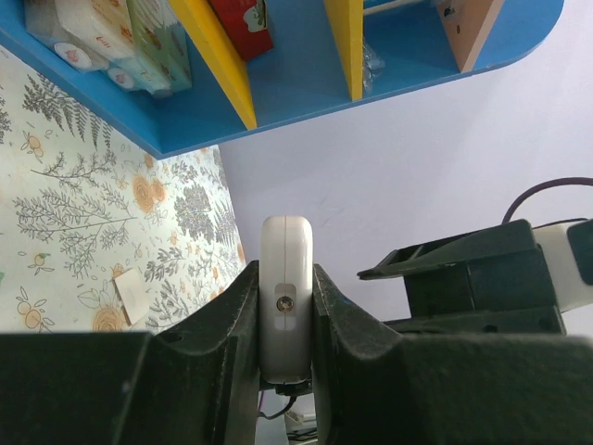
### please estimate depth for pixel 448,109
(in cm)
77.9 cm

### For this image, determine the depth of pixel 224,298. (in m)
0.101 m

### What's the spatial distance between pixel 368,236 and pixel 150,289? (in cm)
53.5 cm

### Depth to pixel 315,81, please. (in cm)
45.1 cm

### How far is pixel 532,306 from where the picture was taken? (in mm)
244 mm

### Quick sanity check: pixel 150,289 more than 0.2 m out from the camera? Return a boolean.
True

